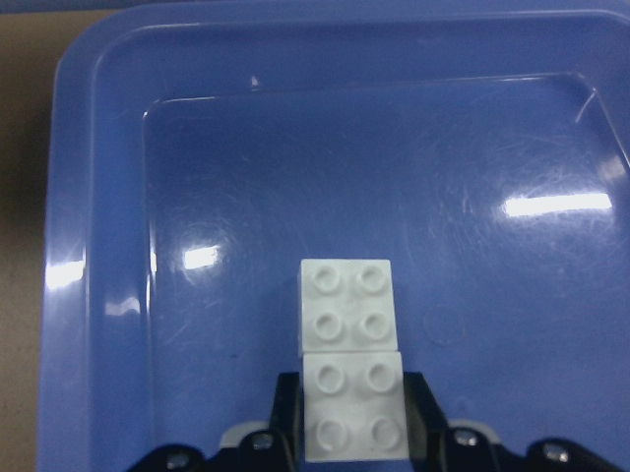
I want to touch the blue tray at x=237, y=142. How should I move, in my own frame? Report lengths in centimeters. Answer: Looks like 4.6 cm to the left, 9.4 cm up and 4.9 cm forward.
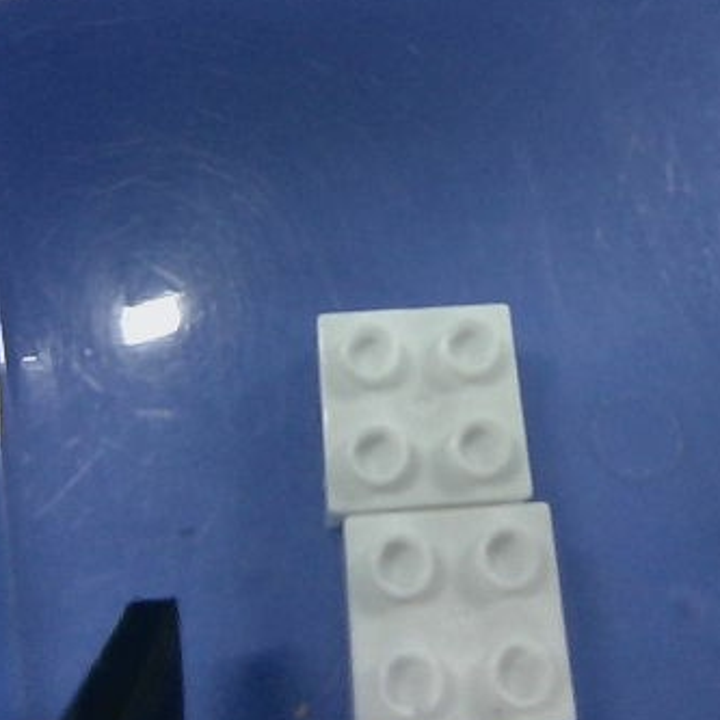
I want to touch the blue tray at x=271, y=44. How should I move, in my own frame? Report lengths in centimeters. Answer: Looks like 3.7 cm to the left, 9.6 cm up and 5.6 cm forward.
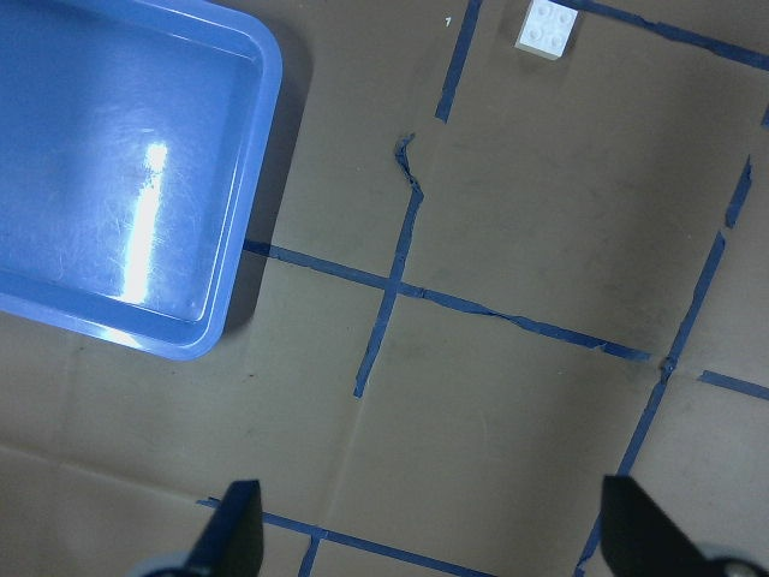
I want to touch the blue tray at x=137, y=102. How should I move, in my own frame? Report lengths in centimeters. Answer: Looks like 20.5 cm to the left, 17.0 cm up and 28.9 cm forward.
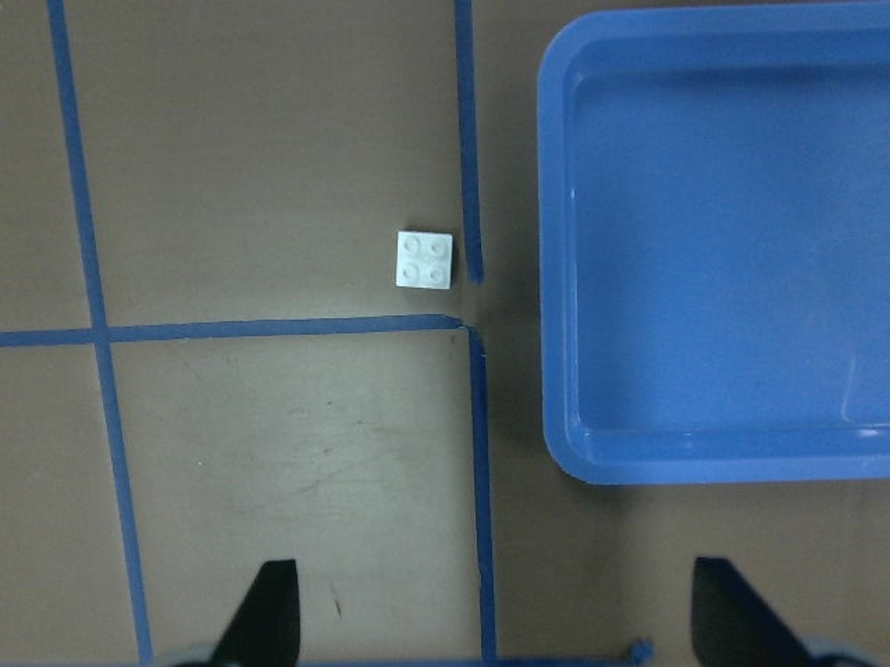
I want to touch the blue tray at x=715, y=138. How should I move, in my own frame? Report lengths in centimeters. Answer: Looks like 14.4 cm to the right, 14.9 cm up and 24.2 cm forward.
